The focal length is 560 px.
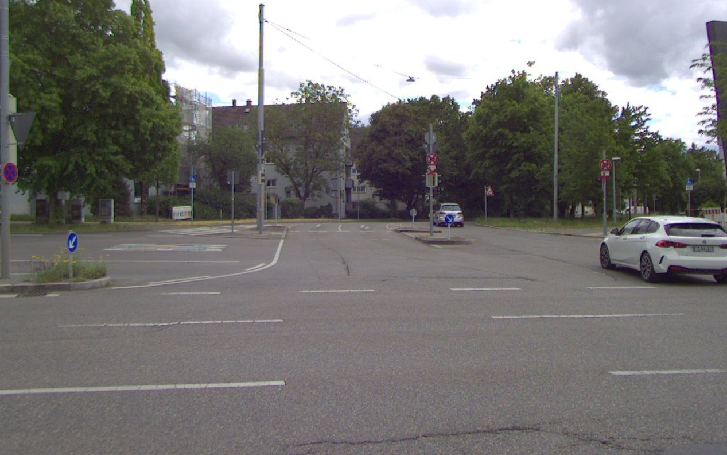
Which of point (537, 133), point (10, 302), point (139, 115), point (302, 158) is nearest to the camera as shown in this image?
point (10, 302)

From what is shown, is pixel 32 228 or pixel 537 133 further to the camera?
pixel 537 133

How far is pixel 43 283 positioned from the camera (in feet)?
35.4

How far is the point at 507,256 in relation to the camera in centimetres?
1775

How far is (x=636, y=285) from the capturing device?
38.9ft

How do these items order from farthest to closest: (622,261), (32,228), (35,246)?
(32,228) > (35,246) > (622,261)

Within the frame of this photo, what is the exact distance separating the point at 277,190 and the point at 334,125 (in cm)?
1091

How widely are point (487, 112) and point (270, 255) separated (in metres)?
32.2

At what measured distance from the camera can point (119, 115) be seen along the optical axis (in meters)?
27.5

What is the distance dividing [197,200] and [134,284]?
3654cm

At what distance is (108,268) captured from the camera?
13334mm

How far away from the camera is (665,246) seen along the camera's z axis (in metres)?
12.3

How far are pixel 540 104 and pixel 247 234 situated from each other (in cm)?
2983

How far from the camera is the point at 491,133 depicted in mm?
44737

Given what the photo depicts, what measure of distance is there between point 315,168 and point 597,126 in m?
32.9

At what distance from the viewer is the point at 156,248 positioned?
59.7ft

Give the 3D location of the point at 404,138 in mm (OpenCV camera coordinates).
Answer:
(3975, -8575, 56113)

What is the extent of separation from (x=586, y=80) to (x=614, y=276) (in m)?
44.7

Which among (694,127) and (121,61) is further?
(694,127)

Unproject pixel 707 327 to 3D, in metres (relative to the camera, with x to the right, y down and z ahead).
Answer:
(4.48, 1.24, 7.76)

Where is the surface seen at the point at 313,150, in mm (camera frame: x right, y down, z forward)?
(-6132, -9013, 67762)

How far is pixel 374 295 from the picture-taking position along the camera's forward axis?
10.4 meters
